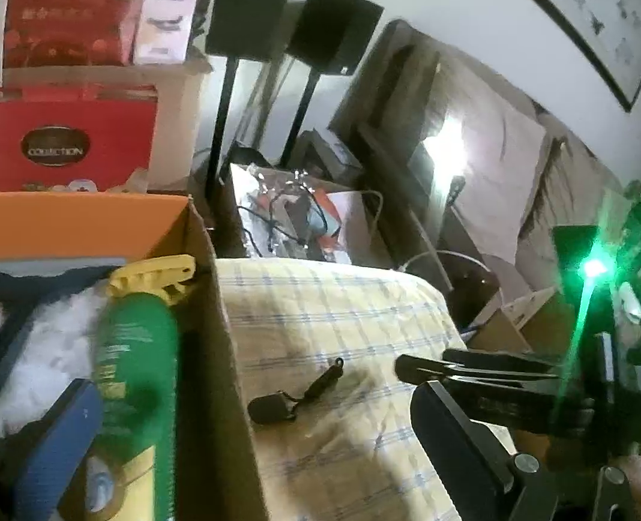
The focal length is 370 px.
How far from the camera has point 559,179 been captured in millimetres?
1224

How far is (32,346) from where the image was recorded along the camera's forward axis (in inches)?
6.56

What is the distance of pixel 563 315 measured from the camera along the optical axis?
0.55 metres

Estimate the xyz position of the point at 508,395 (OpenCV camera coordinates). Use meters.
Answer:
(0.093, 0.062, 0.154)

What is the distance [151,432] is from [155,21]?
630 mm

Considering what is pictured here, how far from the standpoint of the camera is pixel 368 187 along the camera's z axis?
0.94 m

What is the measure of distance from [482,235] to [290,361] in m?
0.91

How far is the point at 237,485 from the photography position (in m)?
0.17

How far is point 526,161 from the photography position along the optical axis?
109.1 cm

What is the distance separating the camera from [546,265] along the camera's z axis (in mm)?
1332

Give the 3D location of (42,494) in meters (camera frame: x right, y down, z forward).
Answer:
(-0.060, 0.053, 0.053)

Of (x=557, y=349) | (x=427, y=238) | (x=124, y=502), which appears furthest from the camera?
(x=427, y=238)

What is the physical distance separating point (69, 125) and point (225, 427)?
19.59 inches

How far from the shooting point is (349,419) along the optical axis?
0.975 feet

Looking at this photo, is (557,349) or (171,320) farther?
(557,349)

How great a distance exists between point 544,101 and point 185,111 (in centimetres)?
147.5

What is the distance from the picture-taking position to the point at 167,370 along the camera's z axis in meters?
0.20

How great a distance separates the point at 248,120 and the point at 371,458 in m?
1.01

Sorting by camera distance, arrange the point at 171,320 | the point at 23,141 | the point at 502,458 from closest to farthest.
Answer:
the point at 502,458 < the point at 171,320 < the point at 23,141

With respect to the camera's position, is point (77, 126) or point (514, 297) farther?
point (514, 297)

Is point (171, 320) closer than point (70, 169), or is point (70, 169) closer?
point (171, 320)

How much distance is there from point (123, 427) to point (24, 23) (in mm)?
591

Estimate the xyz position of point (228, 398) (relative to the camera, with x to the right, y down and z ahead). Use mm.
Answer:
(-48, 74, 185)
